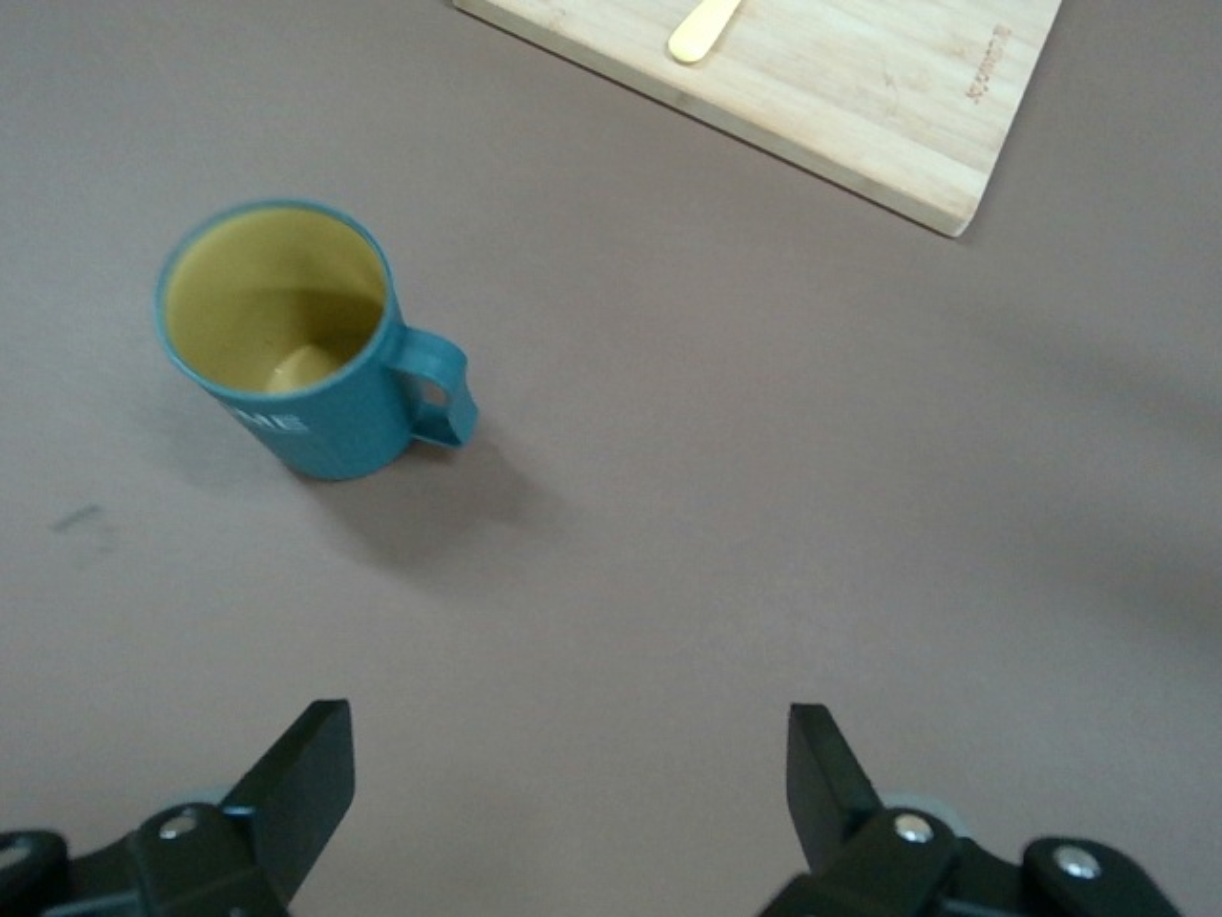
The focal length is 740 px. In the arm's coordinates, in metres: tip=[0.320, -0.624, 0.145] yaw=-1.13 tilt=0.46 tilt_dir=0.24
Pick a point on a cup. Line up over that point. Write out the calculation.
Cup: pixel (277, 306)
Going straight down, the gripper lands at: (559, 746)
Gap right in the image ≈ -0.125 m
Gap up in the image ≈ 0.181 m
Image right, in the arm's axes = (cos(yaw), sin(yaw)) = (cos(-1.13), sin(-1.13)) = (0.427, -0.904)
Image up, in the arm's axes = (-sin(yaw), cos(yaw)) = (0.904, 0.427)
Move = gap right * image right + gap up * image up = -0.125 * (0.427, -0.904) + 0.181 * (0.904, 0.427) = (0.110, 0.190) m
Target = tip + move = (0.320, -0.624) + (0.110, 0.190) = (0.430, -0.434) m
Distance to move = sqrt(0.110^2 + 0.190^2) = 0.220 m
Lined up before moving (within 0.02 m)? 0.220 >= 0.02, so no
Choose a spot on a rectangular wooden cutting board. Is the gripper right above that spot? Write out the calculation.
Rectangular wooden cutting board: pixel (888, 96)
Going straight down, the gripper lands at: (559, 746)
Gap right in the image ≈ 0.187 m
Gap up in the image ≈ 0.351 m
Image right, in the arm's axes = (cos(yaw), sin(yaw)) = (cos(-1.13), sin(-1.13)) = (0.427, -0.904)
Image up, in the arm's axes = (-sin(yaw), cos(yaw)) = (0.904, 0.427)
Move = gap right * image right + gap up * image up = 0.187 * (0.427, -0.904) + 0.351 * (0.904, 0.427) = (0.397, -0.019) m
Target = tip + move = (0.320, -0.624) + (0.397, -0.019) = (0.717, -0.643) m
Distance to move = sqrt(0.397^2 + (-0.019)^2) = 0.397 m
Lined up (within 0.02 m)? 0.397 >= 0.02, so no
